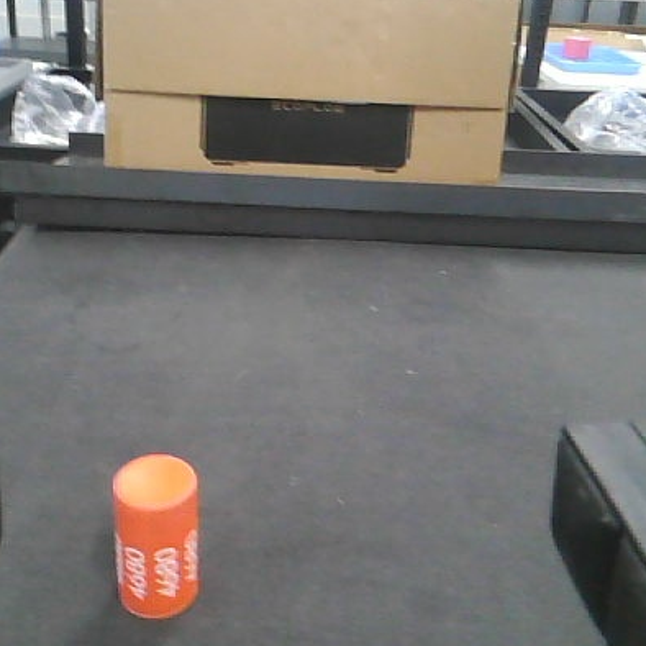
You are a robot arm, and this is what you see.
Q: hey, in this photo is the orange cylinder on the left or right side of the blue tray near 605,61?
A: left
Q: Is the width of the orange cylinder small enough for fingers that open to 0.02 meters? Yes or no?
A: no
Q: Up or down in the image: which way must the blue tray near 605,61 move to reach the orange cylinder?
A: down
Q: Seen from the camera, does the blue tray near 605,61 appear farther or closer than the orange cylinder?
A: farther
